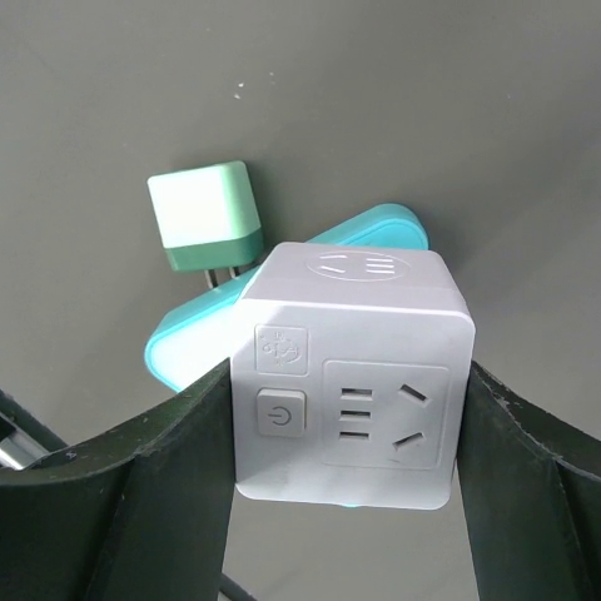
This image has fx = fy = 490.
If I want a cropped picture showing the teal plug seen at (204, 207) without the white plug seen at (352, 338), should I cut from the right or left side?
Right.
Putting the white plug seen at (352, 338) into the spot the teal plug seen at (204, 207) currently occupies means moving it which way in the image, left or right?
Left.
